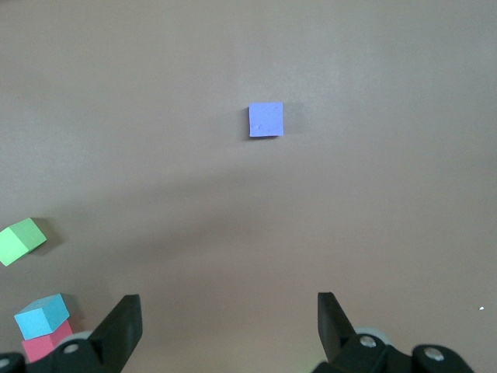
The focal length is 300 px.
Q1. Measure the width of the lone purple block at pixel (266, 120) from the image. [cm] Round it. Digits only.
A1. 6

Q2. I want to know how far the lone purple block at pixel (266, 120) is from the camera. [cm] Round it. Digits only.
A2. 53

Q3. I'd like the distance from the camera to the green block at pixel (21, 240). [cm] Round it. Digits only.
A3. 58

